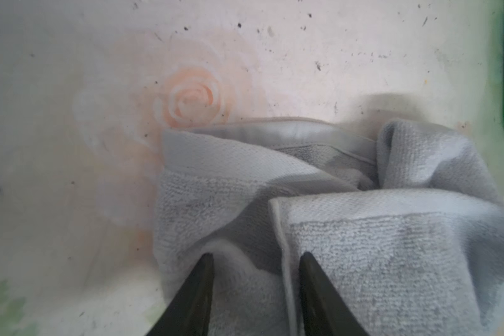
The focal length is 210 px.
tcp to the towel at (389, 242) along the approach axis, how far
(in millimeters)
13

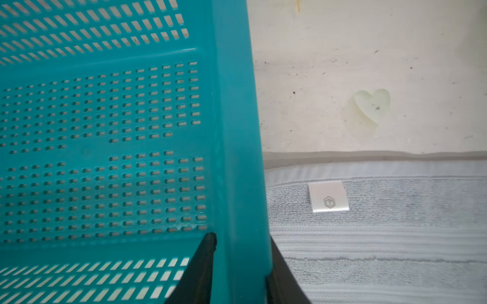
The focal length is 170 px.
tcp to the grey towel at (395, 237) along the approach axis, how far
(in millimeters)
40

